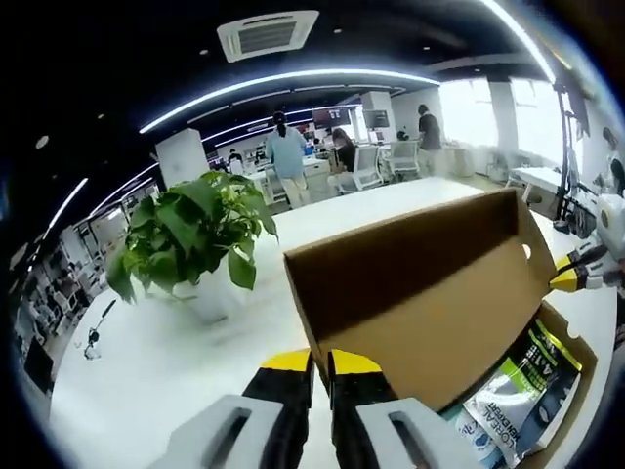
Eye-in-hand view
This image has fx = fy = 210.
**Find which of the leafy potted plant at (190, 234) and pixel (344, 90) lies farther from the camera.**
I think pixel (344, 90).

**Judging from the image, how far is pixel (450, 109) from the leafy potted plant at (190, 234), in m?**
I get 5.46 meters.

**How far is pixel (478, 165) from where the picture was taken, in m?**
Roughly 3.24 meters from the viewpoint.

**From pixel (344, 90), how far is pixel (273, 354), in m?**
Estimated: 6.01 meters.

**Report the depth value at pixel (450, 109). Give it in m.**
Its depth is about 3.19 meters.

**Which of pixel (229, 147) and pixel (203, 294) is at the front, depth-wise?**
pixel (203, 294)

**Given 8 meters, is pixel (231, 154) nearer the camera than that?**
Yep

